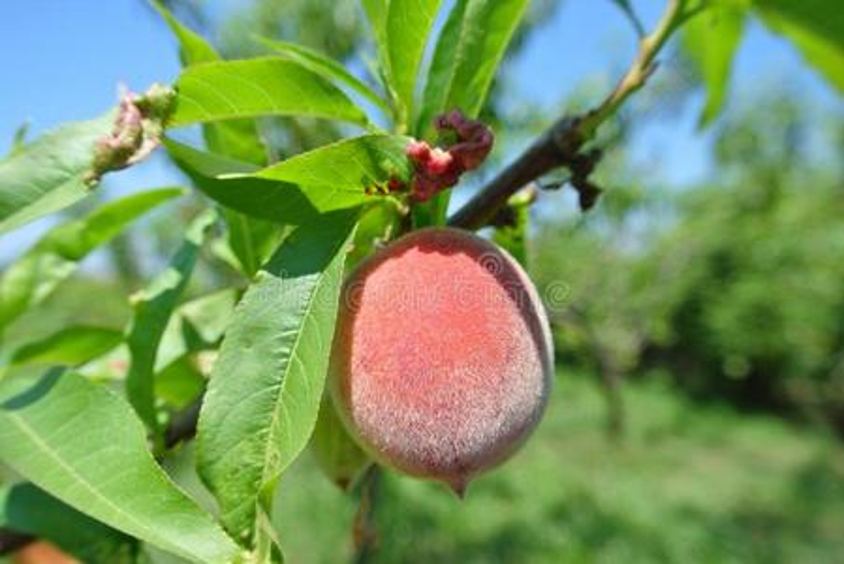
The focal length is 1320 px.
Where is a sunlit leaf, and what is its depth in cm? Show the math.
Pixel: (273, 371)
Edges: (224, 521), (333, 213)
Apparent span = sqrt((333 - 224)**2 + (521 - 213)**2) = 327 px
True span ~ 7.9 cm
Depth = focal length * true span / apparent span = 1320 * 7.9 / 327 = 31.9 cm
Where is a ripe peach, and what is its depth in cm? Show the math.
Pixel: (440, 356)
Edges: (437, 228), (448, 484)
Apparent span = sqrt((448 - 437)**2 + (484 - 228)**2) = 256 px
True span ~ 6.5 cm
Depth = focal length * true span / apparent span = 1320 * 6.5 / 256 = 33.5 cm
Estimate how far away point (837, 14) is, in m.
0.415
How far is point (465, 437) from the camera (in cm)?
32.9
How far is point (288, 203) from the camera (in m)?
0.328
